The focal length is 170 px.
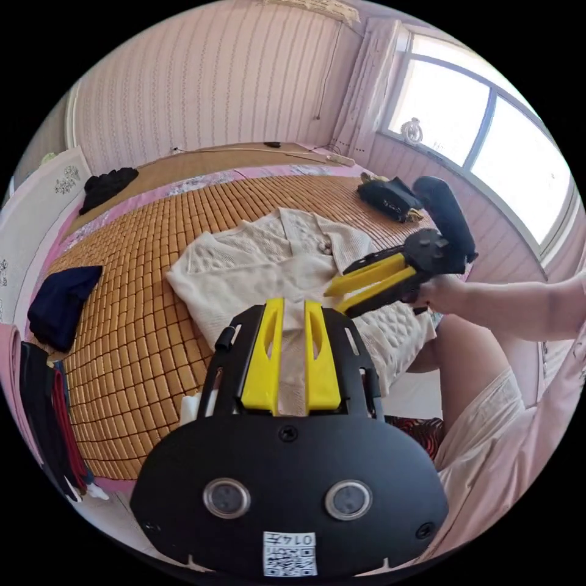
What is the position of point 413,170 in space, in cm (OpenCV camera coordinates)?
(113.2, -123.7, 114.1)

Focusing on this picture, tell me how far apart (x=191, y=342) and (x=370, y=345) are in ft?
1.065

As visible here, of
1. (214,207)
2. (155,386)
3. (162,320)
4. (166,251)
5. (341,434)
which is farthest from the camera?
(214,207)

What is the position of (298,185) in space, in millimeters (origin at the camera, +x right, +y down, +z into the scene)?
(13, -516, 683)

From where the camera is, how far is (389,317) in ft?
1.141

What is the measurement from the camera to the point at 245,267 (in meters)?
0.365

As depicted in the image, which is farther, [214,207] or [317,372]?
[214,207]

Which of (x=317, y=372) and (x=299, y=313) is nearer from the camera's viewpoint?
(x=317, y=372)

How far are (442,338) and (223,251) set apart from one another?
64.4 cm

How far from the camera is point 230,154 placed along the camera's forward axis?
94.5cm

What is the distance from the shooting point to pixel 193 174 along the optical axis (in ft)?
2.234

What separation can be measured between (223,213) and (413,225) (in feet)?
2.739

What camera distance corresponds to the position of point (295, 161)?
3.093 feet

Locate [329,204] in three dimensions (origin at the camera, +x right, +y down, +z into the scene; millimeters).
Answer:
(134, -372, 613)

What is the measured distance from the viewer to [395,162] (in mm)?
1237

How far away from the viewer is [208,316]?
0.287 meters

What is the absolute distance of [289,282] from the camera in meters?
0.356

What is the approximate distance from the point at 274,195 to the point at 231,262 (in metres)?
0.389

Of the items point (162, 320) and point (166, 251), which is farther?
point (166, 251)

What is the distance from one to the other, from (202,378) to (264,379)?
237mm

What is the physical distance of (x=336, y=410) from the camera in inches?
2.38

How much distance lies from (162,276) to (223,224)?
0.230 m

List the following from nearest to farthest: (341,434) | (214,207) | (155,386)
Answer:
1. (341,434)
2. (155,386)
3. (214,207)
